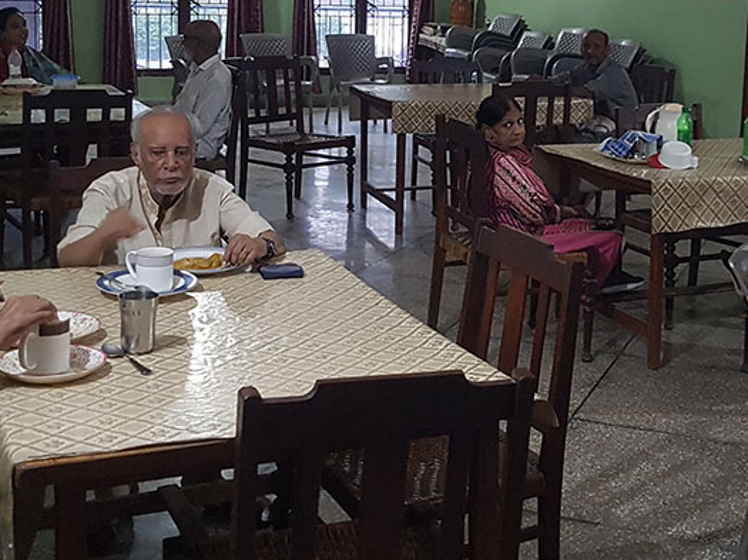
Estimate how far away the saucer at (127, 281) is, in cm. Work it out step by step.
Edges: (95, 283), (199, 283)
True span ~ 22.0 cm
Span in pixels = 199 - 95 = 104 px
Focal length ~ 1250 px
Distance = focal length * true span / span in pixels = 1250 * 22.0 / 104 = 264.4 cm
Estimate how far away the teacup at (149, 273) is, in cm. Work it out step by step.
Edges: (125, 263), (173, 263)
True span ~ 10.0 cm
Span in pixels = 173 - 125 = 48 px
Distance = focal length * true span / span in pixels = 1250 * 10.0 / 48 = 260.4 cm
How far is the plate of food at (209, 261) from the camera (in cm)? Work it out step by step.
Edges: (174, 268), (236, 266)
True span ~ 14.2 cm
Span in pixels = sqrt((236 - 174)**2 + (268 - 266)**2) = 62 px
Distance = focal length * true span / span in pixels = 1250 * 14.2 / 62 = 286.3 cm
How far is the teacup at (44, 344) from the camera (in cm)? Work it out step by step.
Edges: (44, 322), (44, 376)
True span ~ 9.0 cm
Span in pixels = 376 - 322 = 54 px
Distance = focal length * true span / span in pixels = 1250 * 9.0 / 54 = 208.3 cm
